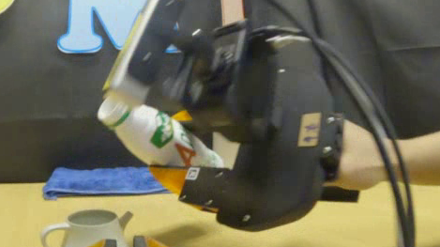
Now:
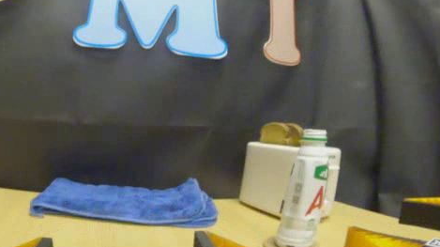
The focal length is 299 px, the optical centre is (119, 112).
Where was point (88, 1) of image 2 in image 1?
[67, 13]
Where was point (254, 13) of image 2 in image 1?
[208, 10]
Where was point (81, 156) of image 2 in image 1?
[76, 146]
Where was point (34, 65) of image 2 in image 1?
[26, 72]
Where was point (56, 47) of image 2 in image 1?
[43, 55]
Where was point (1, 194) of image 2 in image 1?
[12, 189]
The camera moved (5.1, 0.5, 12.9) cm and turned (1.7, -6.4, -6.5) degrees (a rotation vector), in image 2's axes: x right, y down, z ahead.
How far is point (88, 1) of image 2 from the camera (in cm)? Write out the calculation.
Same point in image 1: (67, 13)
Lens distortion: too large to triangulate
Depth by eye: about 69.6 cm
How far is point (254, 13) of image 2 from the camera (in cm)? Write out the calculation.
Same point in image 1: (208, 10)
Lens distortion: too large to triangulate
Depth by eye: about 74.3 cm
